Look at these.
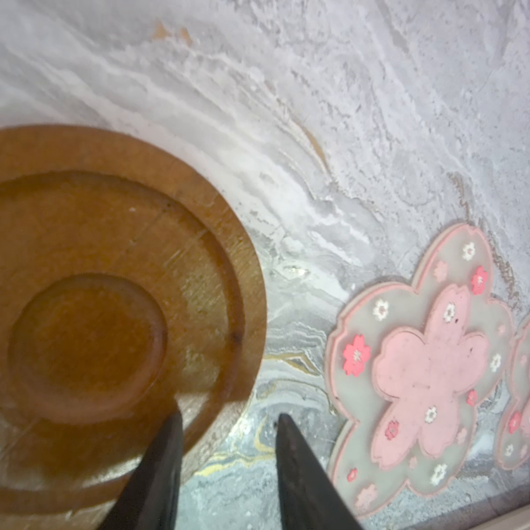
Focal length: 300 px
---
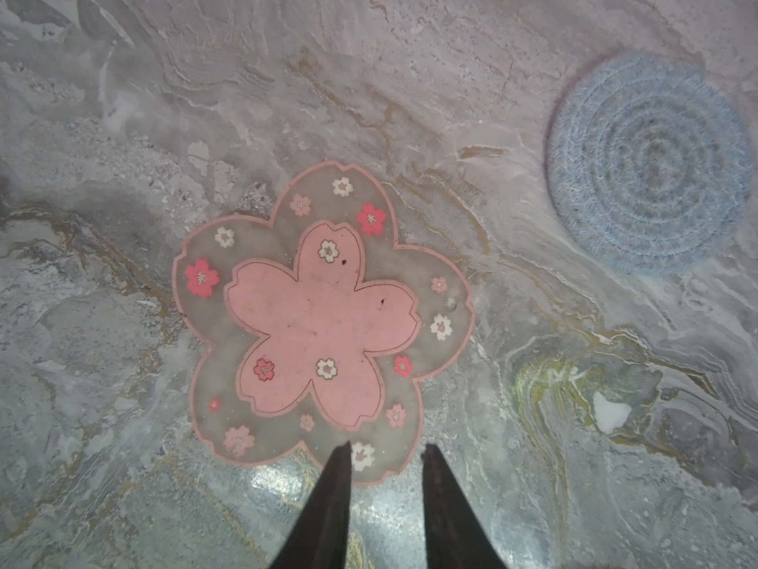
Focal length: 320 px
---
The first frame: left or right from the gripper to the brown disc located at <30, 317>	Left
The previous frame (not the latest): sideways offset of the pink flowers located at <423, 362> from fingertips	Right: 11 centimeters
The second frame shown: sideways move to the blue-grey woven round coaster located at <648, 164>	Right: 14 centimeters
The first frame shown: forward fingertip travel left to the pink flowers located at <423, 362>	6 centimeters
